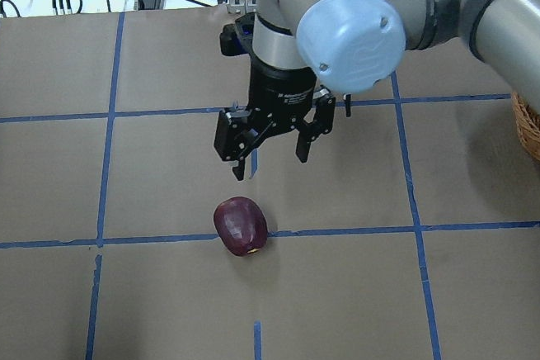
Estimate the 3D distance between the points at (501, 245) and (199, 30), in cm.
64.2
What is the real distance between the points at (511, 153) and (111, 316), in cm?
67.1
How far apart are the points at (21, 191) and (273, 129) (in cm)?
48.2
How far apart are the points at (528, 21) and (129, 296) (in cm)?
63.2
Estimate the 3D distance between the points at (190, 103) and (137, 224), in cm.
24.0
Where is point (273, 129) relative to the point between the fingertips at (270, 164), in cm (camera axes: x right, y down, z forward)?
0.0, -3.1, -7.9
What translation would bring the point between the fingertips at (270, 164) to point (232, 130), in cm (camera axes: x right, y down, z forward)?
-4.7, -2.7, -9.5
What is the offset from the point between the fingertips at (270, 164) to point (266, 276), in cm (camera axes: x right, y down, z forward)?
0.0, 15.1, 10.2
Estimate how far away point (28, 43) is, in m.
1.080
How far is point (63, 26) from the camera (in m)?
1.088
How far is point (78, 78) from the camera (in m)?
1.034
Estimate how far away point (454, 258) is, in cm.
85.5
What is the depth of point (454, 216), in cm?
87.5
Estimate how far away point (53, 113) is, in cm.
99.9
